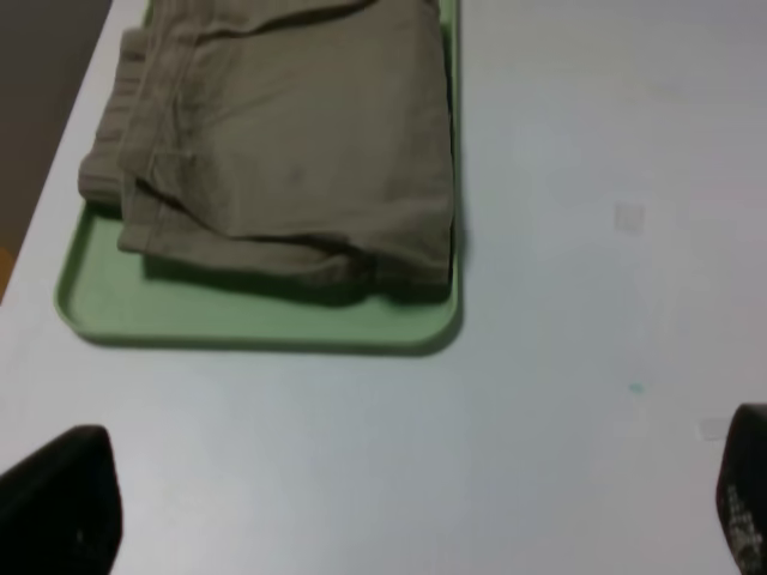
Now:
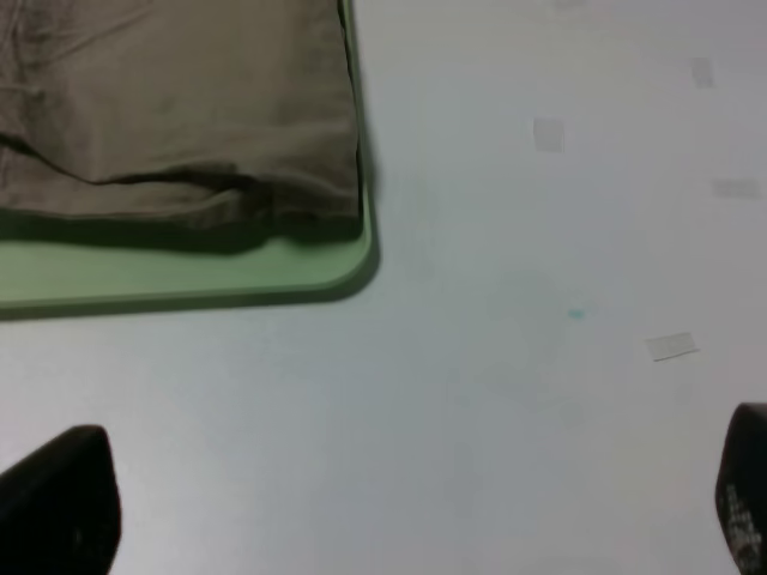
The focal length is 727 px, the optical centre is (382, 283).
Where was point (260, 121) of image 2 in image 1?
[371, 197]
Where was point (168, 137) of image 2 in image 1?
[294, 204]
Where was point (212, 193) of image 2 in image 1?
[326, 256]
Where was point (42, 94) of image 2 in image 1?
[194, 157]
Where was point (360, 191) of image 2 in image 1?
[451, 260]
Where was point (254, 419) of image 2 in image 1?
[345, 454]
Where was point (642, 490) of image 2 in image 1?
[679, 559]
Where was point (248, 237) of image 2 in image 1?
[352, 293]
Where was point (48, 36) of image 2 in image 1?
[202, 105]
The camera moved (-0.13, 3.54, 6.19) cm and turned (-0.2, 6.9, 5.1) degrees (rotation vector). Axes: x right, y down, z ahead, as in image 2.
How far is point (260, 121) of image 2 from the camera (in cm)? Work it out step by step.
Match in image 1: (371, 197)
Lens distortion: small
Corrected for the turn = (371, 197) rotated by (0.2, -6.9, -5.1) degrees = (275, 199)
Parallax in y = 199 - 121 = 78 px
Pixels from centre = 199 - 283 = -84 px
Depth = (focal length * move down - pixels from centre * move ahead) / parallax = (727 * 3.54 - (-84) * 6.19) / 78 = (2573.58 - (-519.96)) / 78 = 3093.54 / 78 = 39.7 cm
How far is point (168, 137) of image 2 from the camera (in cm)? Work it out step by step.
Match in image 1: (294, 204)
Lens distortion: small
Corrected for the turn = (294, 204) rotated by (0.2, -6.9, -5.1) degrees = (196, 212)
Parallax in y = 212 - 137 = 75 px
Pixels from centre = 212 - 283 = -71 px
Depth = (focal length * move down - pixels from centre * move ahead) / parallax = (727 * 3.54 - (-71) * 6.19) / 75 = (2573.58 - (-439.49)) / 75 = 3013.07 / 75 = 40.2 cm
